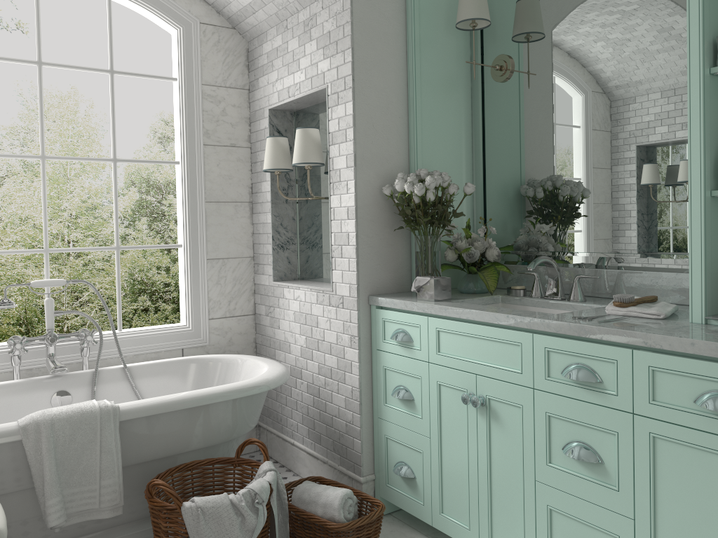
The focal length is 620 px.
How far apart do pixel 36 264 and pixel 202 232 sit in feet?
16.8

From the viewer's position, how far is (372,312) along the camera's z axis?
126 inches

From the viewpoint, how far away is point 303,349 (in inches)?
144

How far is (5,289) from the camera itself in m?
3.19

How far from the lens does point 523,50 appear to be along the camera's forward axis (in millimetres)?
3242

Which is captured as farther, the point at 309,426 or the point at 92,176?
the point at 92,176

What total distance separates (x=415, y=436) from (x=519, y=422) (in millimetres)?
670

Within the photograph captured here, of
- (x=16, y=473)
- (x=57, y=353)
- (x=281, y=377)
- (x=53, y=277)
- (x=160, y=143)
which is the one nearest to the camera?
(x=16, y=473)

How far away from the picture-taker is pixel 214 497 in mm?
2300

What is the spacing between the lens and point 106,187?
8459mm

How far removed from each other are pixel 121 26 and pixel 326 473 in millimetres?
7317

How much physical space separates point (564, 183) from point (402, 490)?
67.2 inches

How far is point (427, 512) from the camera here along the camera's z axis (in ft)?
9.48

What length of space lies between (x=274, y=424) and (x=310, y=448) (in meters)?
0.45

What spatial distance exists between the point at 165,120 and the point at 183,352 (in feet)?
19.1

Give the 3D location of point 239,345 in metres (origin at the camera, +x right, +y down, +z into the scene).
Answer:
(-0.79, 0.68, 4.10)

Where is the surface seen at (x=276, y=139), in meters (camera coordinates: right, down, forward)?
(-0.49, -0.62, 3.69)

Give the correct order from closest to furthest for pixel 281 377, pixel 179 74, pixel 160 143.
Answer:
pixel 281 377
pixel 179 74
pixel 160 143

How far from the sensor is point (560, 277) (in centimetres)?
287

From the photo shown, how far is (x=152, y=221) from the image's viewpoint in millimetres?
8818

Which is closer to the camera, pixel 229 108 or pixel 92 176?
pixel 229 108

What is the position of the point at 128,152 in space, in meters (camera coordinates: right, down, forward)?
(-3.20, -1.26, 8.62)
